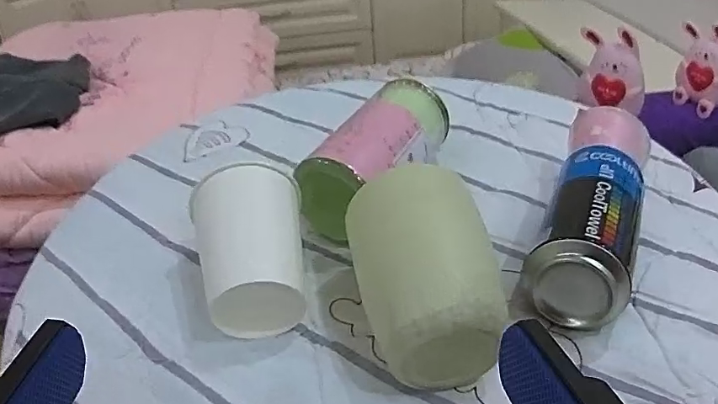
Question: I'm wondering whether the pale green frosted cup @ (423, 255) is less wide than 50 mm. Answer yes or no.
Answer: no

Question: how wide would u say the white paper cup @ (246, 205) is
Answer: around 56 mm

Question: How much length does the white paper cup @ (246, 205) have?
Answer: around 101 mm

